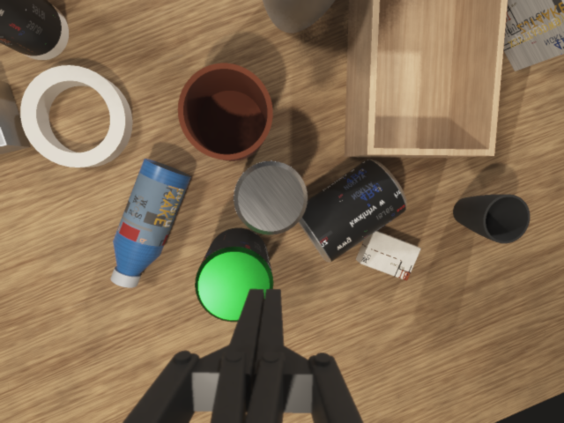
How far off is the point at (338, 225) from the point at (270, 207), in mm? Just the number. 92
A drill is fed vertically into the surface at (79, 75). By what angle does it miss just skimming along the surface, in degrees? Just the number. 90
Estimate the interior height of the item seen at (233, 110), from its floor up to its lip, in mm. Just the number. 88
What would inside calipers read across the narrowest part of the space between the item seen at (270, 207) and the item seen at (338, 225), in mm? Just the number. 5
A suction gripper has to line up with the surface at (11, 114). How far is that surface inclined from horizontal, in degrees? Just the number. 90
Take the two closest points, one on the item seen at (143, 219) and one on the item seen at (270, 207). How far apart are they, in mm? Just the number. 53
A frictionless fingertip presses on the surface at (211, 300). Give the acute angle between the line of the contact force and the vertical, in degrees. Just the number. 0
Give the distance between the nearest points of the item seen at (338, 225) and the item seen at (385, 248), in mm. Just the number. 9
